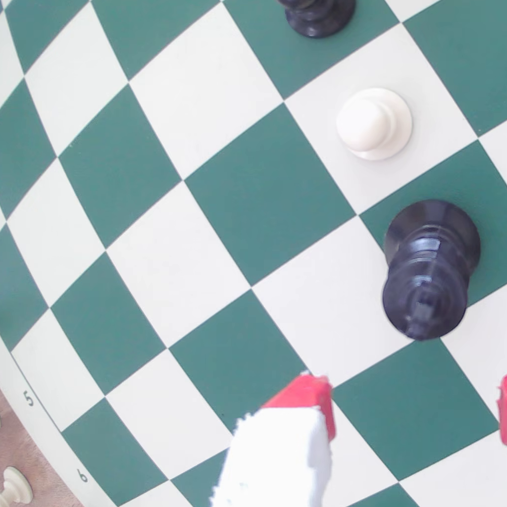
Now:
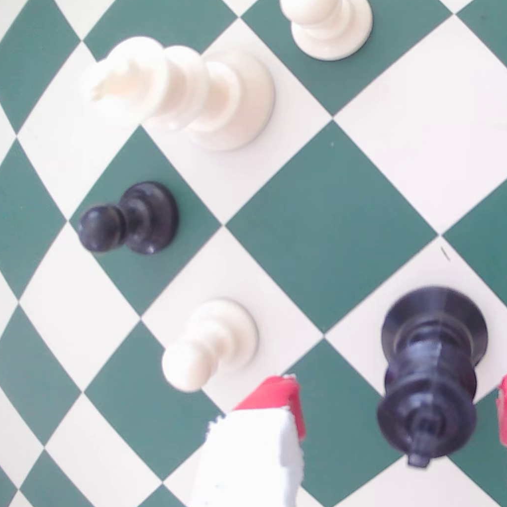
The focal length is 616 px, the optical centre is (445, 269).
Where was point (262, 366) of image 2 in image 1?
[401, 160]
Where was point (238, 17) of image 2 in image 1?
out of view
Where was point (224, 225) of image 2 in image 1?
[393, 22]
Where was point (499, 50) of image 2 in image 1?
out of view
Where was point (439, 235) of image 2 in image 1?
out of view
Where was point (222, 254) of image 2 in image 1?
[385, 48]
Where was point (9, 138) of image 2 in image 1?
out of view
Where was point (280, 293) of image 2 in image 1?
[438, 91]
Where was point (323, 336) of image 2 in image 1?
[471, 139]
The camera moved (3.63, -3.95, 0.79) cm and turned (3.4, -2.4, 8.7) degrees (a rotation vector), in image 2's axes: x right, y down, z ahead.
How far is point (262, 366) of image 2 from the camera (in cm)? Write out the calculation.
Match in image 1: (401, 160)
Lens distortion: too large to triangulate
Depth ≈ 14.0 cm
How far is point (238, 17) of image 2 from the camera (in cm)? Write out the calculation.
Match in image 1: out of view, so can't triangulate
Depth ≈ 12.4 cm
